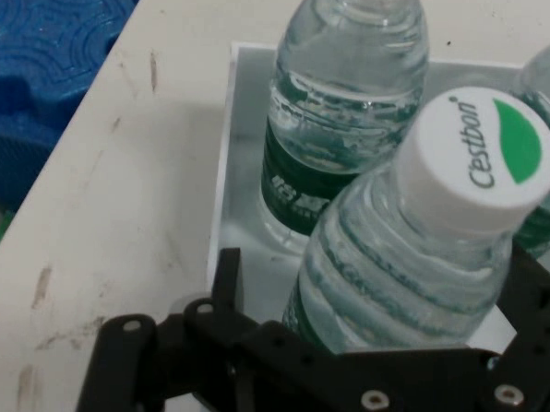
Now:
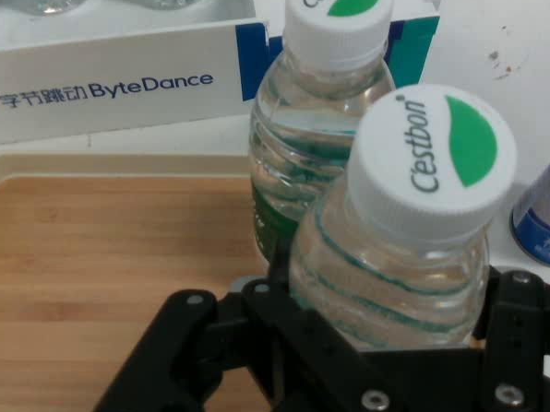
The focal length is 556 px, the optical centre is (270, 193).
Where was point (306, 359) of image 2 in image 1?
on the gripper
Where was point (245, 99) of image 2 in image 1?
out of view
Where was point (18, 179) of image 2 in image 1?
out of view
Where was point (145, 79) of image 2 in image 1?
out of view
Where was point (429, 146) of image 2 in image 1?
moved
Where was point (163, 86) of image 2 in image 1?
out of view
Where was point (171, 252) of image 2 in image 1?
out of view
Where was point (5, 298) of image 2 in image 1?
out of view
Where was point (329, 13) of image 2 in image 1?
out of view
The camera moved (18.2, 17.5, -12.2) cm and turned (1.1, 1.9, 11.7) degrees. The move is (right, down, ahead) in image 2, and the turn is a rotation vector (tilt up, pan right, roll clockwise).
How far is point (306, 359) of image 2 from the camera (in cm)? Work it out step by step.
Match in image 1: it moves with the camera, so can't triangulate
Depth by eye ≈ 10.4 cm
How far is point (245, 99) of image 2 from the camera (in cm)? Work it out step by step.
Match in image 1: out of view, so can't triangulate
Depth by eye ≈ 37.5 cm
